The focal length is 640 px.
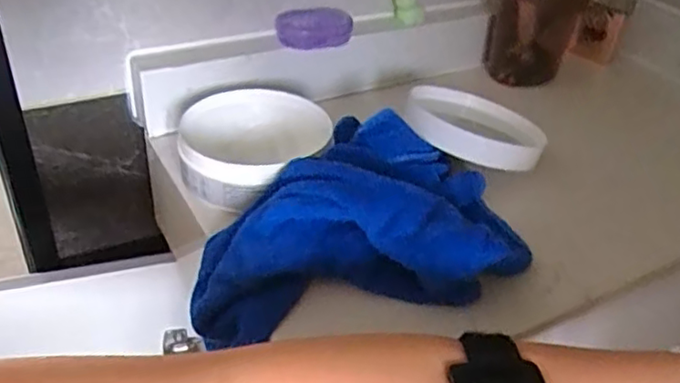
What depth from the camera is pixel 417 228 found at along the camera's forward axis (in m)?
0.34

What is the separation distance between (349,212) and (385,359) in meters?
0.12

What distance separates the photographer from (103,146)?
1.635 feet

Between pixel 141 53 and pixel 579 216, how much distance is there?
0.33 meters

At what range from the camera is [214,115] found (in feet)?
1.53

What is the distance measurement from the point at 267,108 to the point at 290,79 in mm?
53

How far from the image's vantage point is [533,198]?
0.44 metres

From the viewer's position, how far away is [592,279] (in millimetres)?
391

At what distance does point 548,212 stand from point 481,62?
0.24m

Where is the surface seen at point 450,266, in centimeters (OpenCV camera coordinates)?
(5.8, 3.9, 33.6)

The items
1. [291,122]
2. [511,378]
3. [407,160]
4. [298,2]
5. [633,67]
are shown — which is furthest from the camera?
[633,67]

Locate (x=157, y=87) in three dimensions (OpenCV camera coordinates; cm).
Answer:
(-13.1, -7.4, 46.0)

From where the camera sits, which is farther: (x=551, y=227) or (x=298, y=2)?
(x=298, y=2)

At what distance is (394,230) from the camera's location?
339mm

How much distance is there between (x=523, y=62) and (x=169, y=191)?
32.6 cm

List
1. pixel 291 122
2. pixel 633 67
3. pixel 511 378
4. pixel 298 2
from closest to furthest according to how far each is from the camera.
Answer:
pixel 511 378 < pixel 291 122 < pixel 298 2 < pixel 633 67

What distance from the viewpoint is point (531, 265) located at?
0.38 meters

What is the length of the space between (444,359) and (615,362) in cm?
6.8

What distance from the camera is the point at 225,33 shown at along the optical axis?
1.634 feet

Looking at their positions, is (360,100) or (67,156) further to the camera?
(360,100)

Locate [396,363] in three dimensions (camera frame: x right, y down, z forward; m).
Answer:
(0.022, 0.066, 0.248)

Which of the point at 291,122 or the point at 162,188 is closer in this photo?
the point at 291,122

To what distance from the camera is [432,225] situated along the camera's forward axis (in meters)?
0.34
